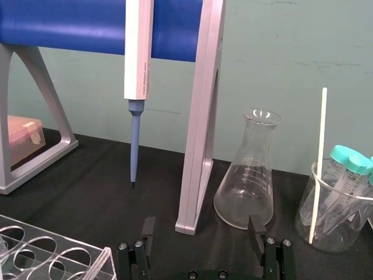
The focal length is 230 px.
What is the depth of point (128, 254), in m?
0.145
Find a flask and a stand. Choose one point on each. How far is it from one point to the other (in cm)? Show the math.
Flask: pixel (248, 175), depth ≈ 27.6 cm
Stand: pixel (201, 116), depth ≈ 25.2 cm
Difference in the image plane ≈ 8.9 cm
Depth difference = 27.6 − 25.2 = 2.4 cm
Straight-line distance = √(difference in the image plane² + depth difference²) = √(8.9² + 2.4²) = 9.2 cm
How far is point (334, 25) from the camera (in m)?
0.515
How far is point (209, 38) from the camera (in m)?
0.231
